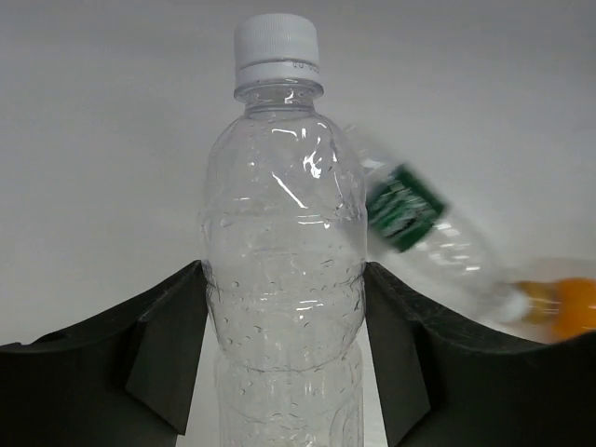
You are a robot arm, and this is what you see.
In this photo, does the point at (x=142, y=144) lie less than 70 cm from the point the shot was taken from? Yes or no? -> yes
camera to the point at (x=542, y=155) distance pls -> ~39 cm
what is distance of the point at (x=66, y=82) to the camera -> ~34 cm
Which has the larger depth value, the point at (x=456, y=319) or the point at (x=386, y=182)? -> the point at (x=386, y=182)
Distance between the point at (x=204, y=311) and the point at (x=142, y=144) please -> ~26 cm
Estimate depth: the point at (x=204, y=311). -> ~14 cm
